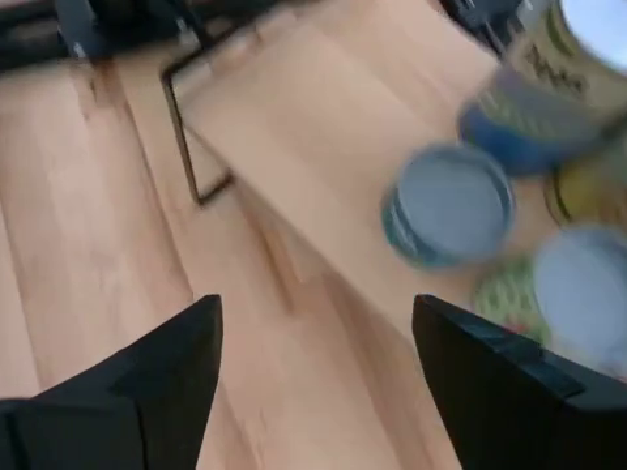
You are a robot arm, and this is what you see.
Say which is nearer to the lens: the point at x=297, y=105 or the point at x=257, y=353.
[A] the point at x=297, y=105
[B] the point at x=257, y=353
[A] the point at x=297, y=105
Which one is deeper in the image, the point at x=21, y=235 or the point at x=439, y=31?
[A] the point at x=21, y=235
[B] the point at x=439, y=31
[A] the point at x=21, y=235
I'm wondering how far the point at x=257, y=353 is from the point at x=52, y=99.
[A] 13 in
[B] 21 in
[A] 13 in
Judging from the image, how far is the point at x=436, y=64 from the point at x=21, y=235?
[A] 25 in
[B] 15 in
[B] 15 in
